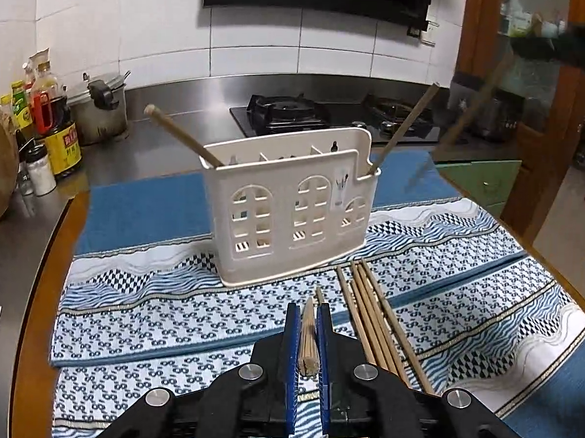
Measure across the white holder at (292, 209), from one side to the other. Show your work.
Real size ~ 15.7 cm
Edge pixels: (285, 133), (306, 269)
Size in the image = sqrt((306 - 285)**2 + (269 - 133)**2) = 138 px
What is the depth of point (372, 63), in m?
1.107
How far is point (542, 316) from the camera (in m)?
0.311
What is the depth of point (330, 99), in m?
1.119
